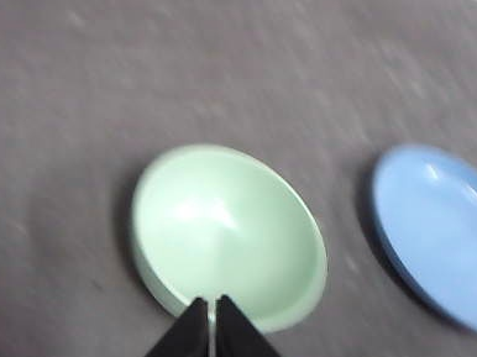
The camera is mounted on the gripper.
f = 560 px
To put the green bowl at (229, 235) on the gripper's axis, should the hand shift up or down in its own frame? down
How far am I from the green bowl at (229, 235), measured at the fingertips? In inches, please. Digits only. 11.6
